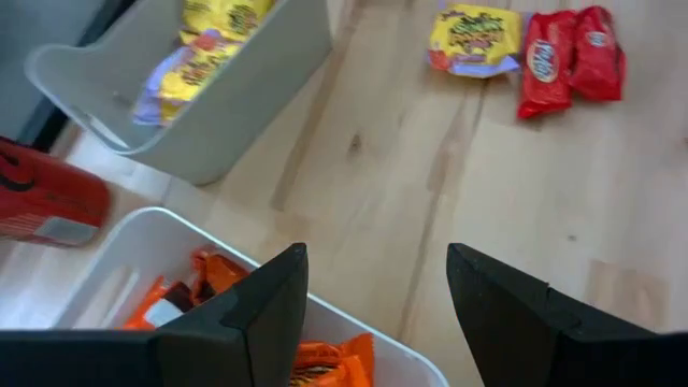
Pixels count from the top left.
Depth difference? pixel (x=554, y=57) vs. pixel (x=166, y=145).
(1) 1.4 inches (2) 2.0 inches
1
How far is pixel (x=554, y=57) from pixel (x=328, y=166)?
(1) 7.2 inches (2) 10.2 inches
1
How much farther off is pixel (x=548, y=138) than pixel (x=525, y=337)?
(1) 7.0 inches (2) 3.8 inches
1
